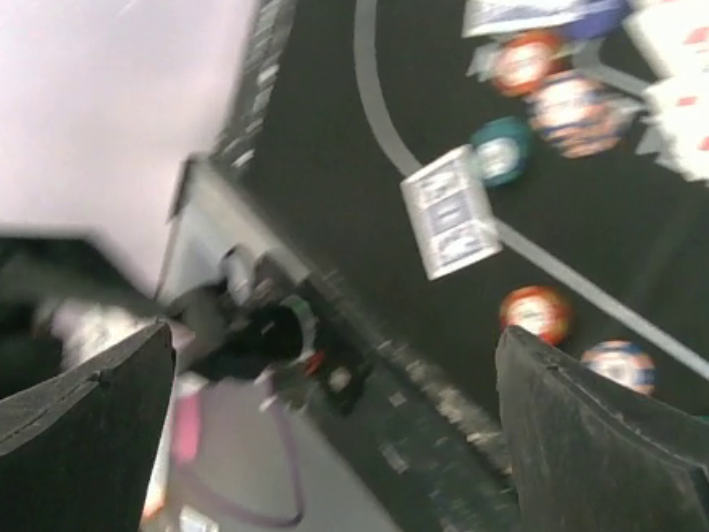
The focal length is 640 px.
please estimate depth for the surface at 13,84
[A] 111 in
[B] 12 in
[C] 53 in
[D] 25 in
[D]
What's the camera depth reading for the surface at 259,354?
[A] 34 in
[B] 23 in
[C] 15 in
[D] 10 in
[B]
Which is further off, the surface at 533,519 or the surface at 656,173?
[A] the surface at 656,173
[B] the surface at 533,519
[A]
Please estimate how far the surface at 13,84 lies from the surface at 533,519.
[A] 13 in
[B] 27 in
[B]
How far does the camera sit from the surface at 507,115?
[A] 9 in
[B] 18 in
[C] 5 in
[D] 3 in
[B]
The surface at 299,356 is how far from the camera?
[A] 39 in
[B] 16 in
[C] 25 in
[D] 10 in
[C]
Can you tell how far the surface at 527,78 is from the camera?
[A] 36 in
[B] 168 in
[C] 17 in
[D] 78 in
[C]
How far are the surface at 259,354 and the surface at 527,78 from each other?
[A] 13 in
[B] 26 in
[A]
